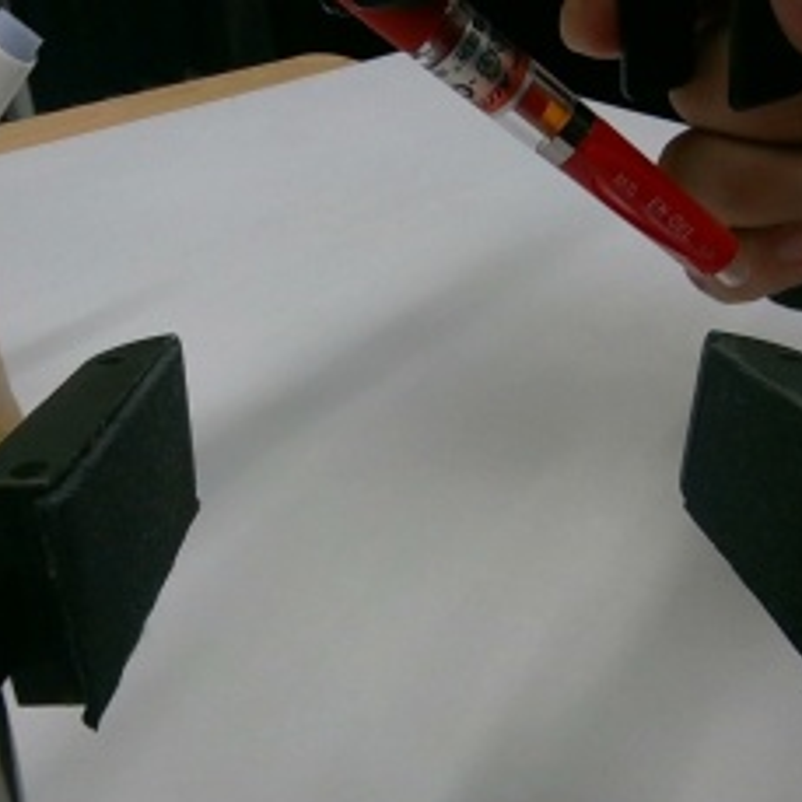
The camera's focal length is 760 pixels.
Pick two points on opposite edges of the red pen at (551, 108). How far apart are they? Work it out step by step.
True span ≈ 1.0 cm
Endpoints: (527, 141), (565, 91)
Span in pixels = √((565 − 527)² + (141 − 91)²) = 63 px
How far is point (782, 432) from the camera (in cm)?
8.7
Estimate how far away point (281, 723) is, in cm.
16.9
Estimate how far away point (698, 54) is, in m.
0.161
